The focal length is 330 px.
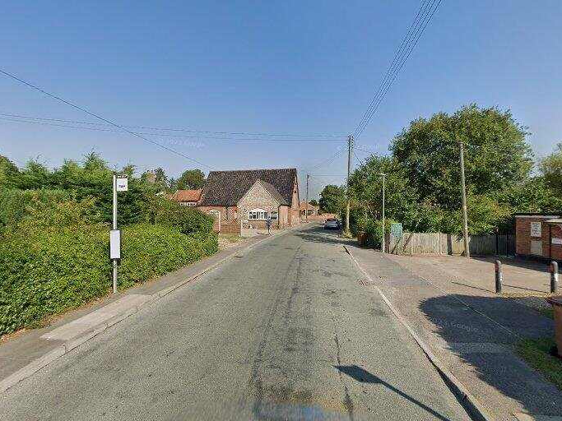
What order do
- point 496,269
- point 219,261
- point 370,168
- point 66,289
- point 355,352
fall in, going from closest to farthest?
point 355,352
point 66,289
point 496,269
point 219,261
point 370,168

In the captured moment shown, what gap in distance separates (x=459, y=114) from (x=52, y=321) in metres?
29.5

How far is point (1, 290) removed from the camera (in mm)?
5650

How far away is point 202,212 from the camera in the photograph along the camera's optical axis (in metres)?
19.3

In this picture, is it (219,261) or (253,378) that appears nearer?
(253,378)

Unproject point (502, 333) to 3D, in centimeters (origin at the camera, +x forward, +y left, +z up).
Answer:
(712, -476, -265)

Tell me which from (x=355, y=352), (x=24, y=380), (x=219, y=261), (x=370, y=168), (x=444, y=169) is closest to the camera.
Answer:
(x=24, y=380)

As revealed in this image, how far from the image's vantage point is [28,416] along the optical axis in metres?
3.99

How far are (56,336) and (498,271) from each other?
12461mm

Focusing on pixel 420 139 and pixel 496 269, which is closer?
pixel 496 269

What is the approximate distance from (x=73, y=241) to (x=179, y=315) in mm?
3316

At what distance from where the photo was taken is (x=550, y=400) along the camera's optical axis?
175 inches

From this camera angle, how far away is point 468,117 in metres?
26.2

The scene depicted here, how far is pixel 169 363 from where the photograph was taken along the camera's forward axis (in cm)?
546

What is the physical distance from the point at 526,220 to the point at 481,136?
8.85m

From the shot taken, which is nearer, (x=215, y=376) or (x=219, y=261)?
(x=215, y=376)

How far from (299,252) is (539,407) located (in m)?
17.4

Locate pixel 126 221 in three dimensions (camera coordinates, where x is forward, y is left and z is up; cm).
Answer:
(1472, 704, -51)

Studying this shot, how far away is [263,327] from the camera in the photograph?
7.32 m

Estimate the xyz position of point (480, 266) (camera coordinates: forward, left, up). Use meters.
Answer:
(17.58, -10.58, -2.96)

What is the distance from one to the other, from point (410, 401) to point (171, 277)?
9998 mm

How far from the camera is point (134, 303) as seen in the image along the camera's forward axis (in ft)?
28.7

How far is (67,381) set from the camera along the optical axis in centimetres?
486
